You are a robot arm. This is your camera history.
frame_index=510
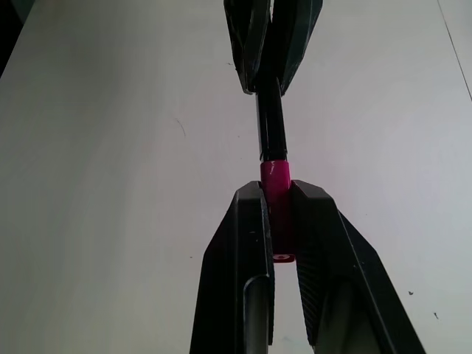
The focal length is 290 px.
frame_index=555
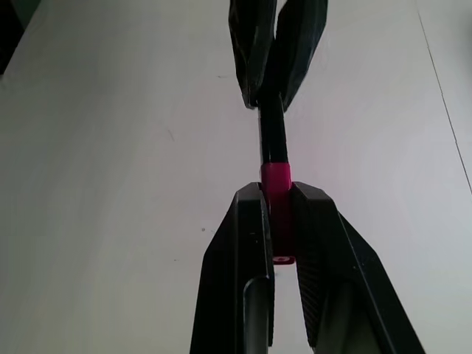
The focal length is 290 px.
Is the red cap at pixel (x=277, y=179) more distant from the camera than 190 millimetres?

no

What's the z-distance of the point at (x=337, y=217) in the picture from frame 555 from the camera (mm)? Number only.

71

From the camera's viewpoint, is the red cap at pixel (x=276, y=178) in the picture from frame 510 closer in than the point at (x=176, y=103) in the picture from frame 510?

yes

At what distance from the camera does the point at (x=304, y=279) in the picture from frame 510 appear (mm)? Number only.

79

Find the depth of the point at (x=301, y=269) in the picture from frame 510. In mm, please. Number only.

81

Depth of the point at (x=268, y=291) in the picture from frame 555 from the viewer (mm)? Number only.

61

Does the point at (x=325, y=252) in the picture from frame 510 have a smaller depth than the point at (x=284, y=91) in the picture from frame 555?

yes

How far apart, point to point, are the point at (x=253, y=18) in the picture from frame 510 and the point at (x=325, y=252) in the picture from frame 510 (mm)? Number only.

73

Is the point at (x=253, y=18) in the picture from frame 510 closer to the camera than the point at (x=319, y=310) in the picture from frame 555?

no

